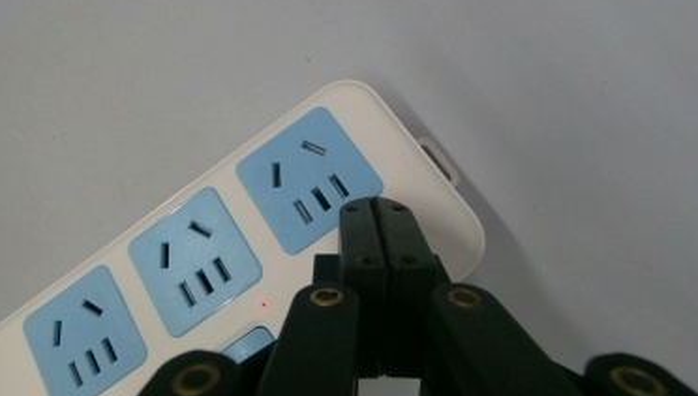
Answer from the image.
How far do you reckon pixel (0, 213) is from pixel (242, 211)?
(a) 132 mm
(b) 62 mm
(a) 132 mm
So which is further, pixel (361, 21) or pixel (379, 143)?
(a) pixel (361, 21)
(b) pixel (379, 143)
(a) pixel (361, 21)
Of pixel (0, 213) and pixel (620, 304), which one is farther from the camera?
(a) pixel (0, 213)
(b) pixel (620, 304)
(a) pixel (0, 213)
For this image, is pixel (242, 211) less than 60 mm away from the camera?
(a) No
(b) Yes
(a) No
Pixel (57, 370) closer than pixel (321, 329)?
(a) No
(b) Yes
(a) No
Find the real distance, not the image one, between pixel (620, 304) and pixel (361, 21).
(a) 32 mm
(b) 66 mm
(c) 132 mm
(c) 132 mm
